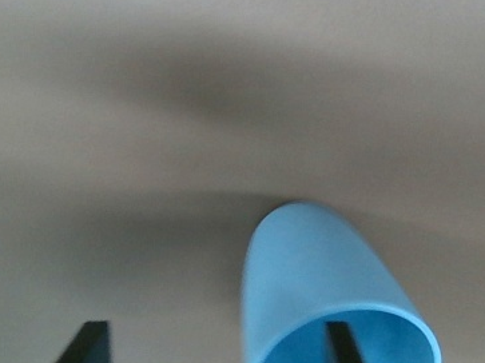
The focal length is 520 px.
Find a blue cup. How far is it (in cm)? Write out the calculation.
Location: (314, 272)
Edges: (243, 352), (397, 284)
Span in pixels = √((397 − 243)² + (352 − 284)²) = 168 px
True span ≈ 6.8 cm
Distance from the camera = focal length × true span ÷ span in pixels = 520 × 6.8 ÷ 168 = 21.0 cm
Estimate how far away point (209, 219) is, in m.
0.291
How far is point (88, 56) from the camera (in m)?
0.252
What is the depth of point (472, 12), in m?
0.267
